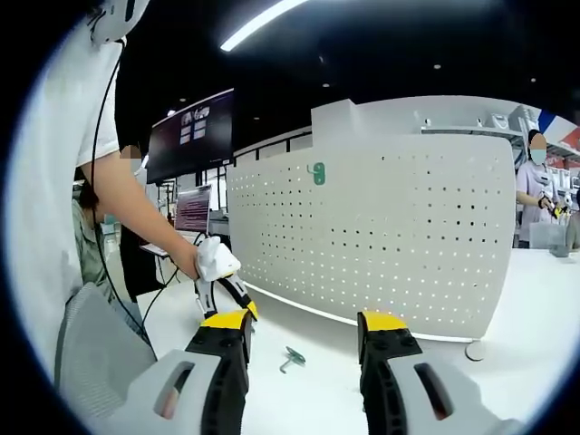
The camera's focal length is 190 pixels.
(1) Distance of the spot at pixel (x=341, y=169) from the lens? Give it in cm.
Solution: Roughly 34.1 centimeters.
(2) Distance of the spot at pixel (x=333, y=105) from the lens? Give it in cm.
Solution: Roughly 266.8 centimeters.
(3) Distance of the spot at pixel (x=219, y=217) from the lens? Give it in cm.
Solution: Roughly 296.1 centimeters.
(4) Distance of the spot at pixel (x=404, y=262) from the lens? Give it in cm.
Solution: Roughly 29.2 centimeters.
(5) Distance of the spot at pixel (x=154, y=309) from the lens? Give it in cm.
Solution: Roughly 37.6 centimeters.
